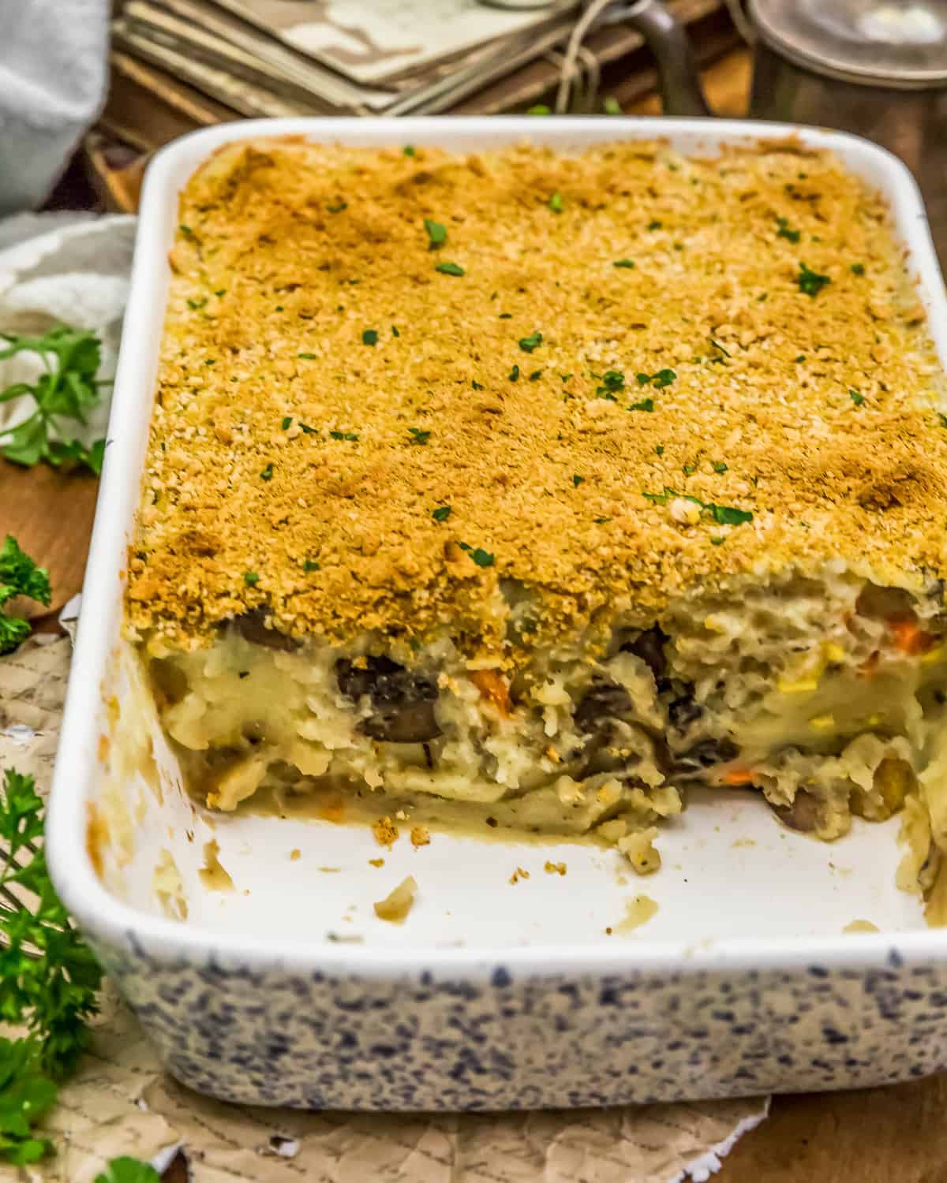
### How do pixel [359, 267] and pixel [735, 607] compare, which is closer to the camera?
Pixel [735, 607] is closer to the camera.

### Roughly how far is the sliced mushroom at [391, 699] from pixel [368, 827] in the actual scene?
They're about 3.9 cm apart.

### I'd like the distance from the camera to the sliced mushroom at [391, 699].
Roughly 44.7 cm.

